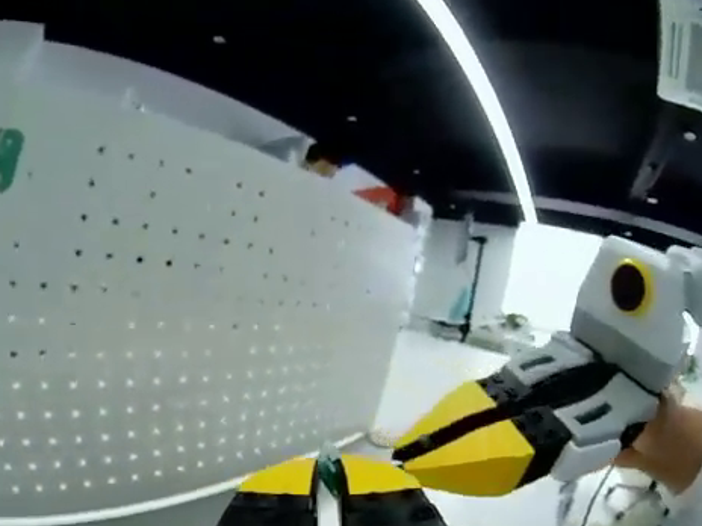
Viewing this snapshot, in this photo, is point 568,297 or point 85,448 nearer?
point 85,448

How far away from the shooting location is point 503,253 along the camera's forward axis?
208.56 inches

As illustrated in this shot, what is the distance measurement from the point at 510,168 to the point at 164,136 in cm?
382.3

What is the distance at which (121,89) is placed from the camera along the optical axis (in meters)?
1.806

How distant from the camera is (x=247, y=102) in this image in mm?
2713

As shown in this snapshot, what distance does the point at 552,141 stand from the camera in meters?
2.891

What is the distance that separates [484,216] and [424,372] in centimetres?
521.6

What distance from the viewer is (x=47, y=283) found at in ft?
0.485

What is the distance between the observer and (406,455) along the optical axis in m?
0.102

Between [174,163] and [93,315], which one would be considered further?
[174,163]

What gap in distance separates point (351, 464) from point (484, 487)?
0.054 metres

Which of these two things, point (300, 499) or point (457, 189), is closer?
point (300, 499)

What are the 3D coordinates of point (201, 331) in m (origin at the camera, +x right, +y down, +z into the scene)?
(-0.131, 0.058, 0.256)

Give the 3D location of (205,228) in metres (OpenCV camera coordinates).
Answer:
(-0.121, -0.031, 0.250)

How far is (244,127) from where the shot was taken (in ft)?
9.077

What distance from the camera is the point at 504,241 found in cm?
533.1

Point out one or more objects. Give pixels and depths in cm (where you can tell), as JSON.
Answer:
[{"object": "hook assembly", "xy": [327, 470]}, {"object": "white perforated mounting plate", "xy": [121, 316], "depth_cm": 19.7}]

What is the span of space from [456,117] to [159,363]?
3384 millimetres
